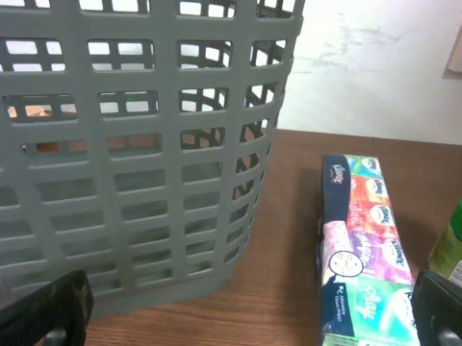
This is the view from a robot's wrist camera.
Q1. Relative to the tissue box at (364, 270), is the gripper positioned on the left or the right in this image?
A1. Left.

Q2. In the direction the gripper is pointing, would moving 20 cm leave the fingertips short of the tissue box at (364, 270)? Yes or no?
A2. No.

